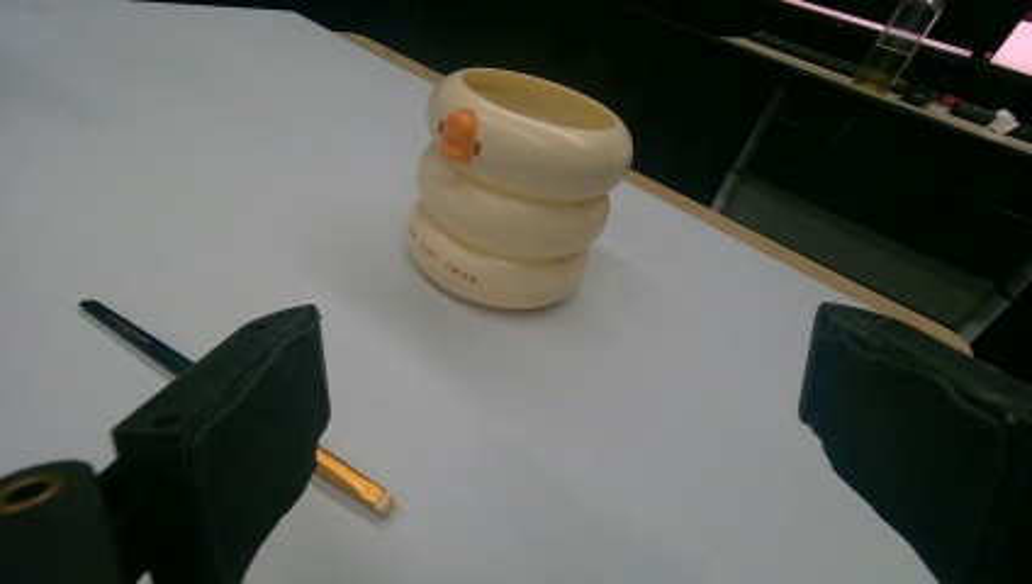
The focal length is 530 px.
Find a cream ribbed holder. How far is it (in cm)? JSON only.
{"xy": [524, 161], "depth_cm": 22.5}
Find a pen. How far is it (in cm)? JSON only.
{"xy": [334, 470], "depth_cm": 17.4}
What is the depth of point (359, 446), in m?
0.190
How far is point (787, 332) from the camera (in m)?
0.348
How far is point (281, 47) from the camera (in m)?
0.528
